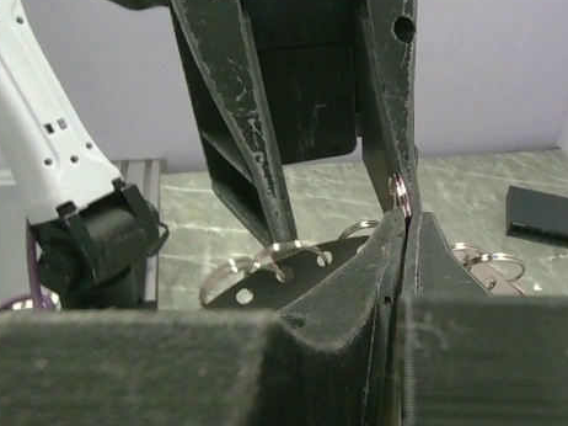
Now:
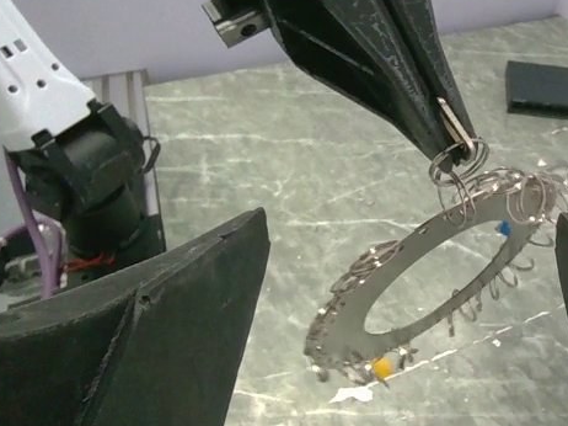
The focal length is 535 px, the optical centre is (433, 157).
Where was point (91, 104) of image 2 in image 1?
[116, 182]
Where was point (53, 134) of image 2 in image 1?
[77, 207]
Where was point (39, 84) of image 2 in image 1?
[73, 160]
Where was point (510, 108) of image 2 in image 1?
[509, 231]
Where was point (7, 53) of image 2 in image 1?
[50, 130]
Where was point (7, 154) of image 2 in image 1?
[28, 226]
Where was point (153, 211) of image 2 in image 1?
[150, 296]
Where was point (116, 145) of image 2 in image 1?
[133, 223]
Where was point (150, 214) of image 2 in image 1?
[147, 300]
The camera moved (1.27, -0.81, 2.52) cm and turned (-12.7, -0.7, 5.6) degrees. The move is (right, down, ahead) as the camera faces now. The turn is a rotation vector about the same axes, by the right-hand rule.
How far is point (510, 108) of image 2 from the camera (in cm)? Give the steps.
In image 1: (509, 231)
Lens distortion: small
Without the rotation = (509, 231) rotated by (12.7, 0.7, -5.6) degrees = (516, 104)
Shift in x = 516 − 510 = 6 px, too small to triangulate
Estimated depth ≈ 73.9 cm
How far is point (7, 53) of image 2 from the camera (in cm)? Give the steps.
In image 1: (50, 130)
Lens distortion: too large to triangulate
Estimated depth ≈ 38.7 cm
